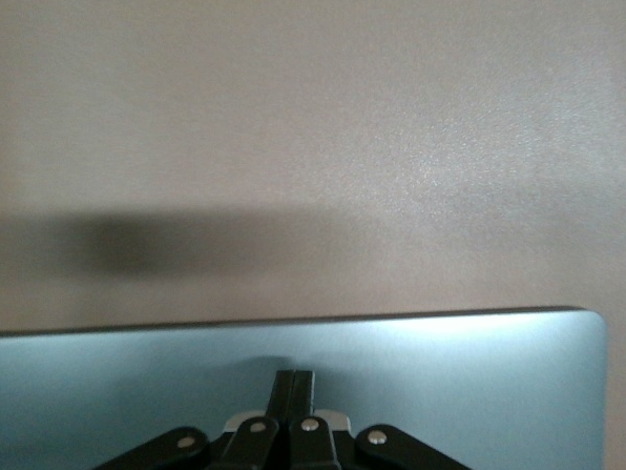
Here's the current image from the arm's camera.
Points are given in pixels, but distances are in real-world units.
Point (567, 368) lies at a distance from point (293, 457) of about 0.16 metres.
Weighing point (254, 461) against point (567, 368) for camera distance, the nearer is point (254, 461).
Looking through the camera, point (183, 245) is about 0.19 metres away.
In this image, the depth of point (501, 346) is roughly 0.19 metres.
